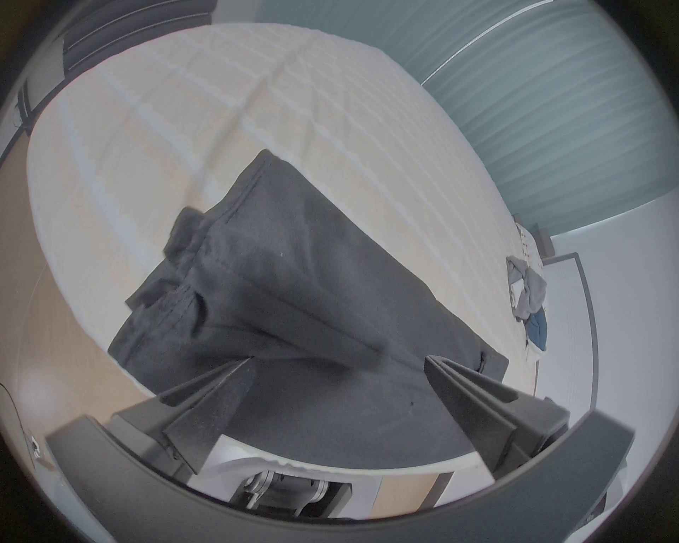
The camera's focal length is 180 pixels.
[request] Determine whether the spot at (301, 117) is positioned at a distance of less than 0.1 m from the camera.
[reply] no
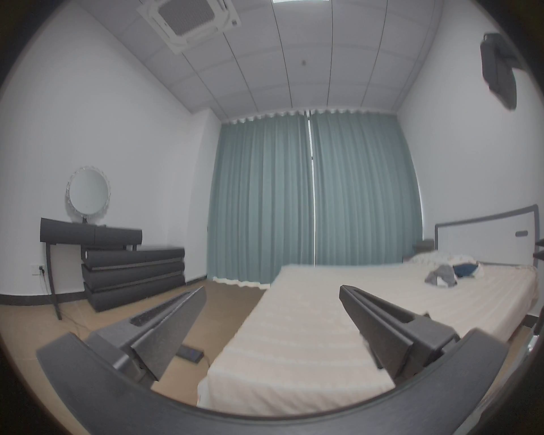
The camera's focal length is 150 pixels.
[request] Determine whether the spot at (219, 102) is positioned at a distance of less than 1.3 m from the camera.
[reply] no
